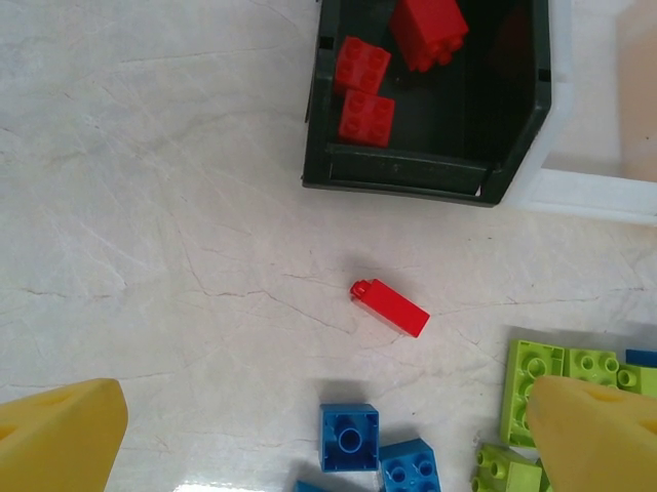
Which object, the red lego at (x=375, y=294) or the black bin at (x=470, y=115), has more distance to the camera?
The more distant is the black bin.
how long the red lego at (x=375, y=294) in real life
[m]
Looks like 0.047 m.
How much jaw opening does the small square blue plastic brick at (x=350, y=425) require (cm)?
Close to 3.2 cm.
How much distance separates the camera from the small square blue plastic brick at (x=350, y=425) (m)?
Roughly 0.225 m from the viewpoint.
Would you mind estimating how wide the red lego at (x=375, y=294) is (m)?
Approximately 0.015 m.
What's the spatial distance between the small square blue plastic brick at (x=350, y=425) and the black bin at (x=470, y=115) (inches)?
8.4 in or so.
